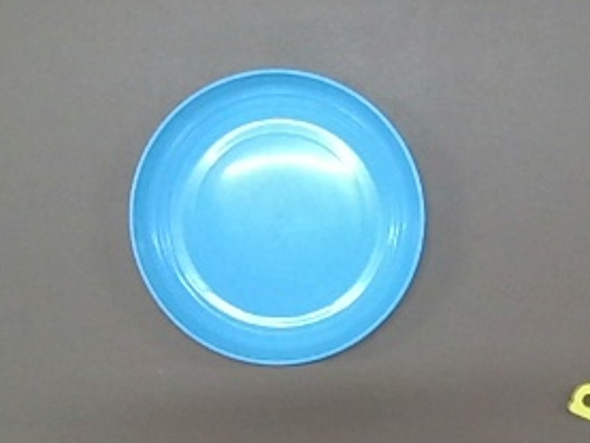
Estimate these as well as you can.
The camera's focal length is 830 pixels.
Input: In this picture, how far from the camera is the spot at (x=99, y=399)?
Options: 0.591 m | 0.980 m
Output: 0.591 m
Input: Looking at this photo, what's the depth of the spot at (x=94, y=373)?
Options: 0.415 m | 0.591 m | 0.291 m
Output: 0.591 m
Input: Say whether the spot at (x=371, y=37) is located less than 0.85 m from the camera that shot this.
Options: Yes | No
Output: Yes
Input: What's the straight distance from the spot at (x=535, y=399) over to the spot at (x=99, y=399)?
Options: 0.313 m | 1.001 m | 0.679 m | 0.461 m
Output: 0.313 m
